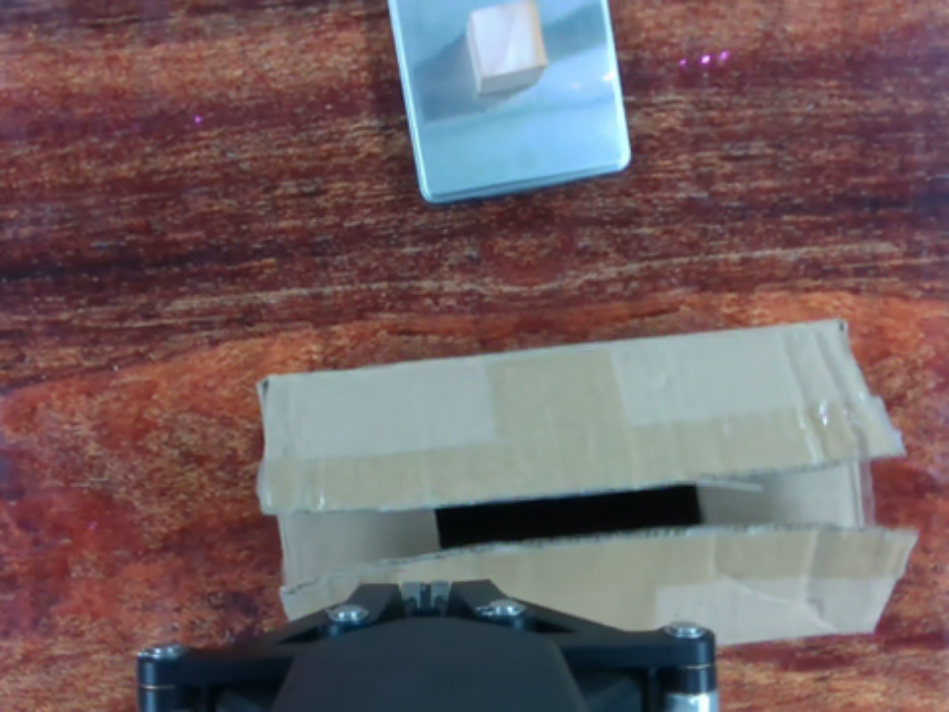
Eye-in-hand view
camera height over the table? 46.3 cm
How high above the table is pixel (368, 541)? 14.7 cm
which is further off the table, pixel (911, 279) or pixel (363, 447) pixel (363, 447)
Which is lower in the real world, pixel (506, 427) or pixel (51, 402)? pixel (51, 402)
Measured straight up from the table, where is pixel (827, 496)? 14.7 cm
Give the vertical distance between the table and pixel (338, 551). 14.7 cm
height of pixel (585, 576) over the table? 16.7 cm
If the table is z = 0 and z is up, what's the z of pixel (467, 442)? 16.1 cm
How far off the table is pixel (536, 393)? 15.2 cm
